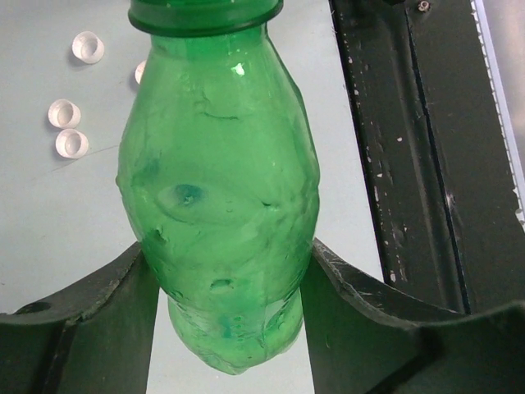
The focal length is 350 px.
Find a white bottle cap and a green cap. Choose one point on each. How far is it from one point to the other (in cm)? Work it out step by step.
White bottle cap: at (70, 143), depth ≈ 38.2 cm
Green cap: at (174, 18), depth ≈ 6.8 cm
Offset in the image plane ≈ 17.2 cm
Depth offset = 38.2 − 6.8 = 31.4 cm
Straight-line distance = √(offset in the image plane² + depth offset²) = √(17.2² + 31.4²) = 35.8 cm
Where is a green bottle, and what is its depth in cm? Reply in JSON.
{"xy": [217, 180], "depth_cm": 8.3}
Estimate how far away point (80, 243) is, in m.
0.378
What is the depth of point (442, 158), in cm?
32.1
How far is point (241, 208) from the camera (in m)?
0.086
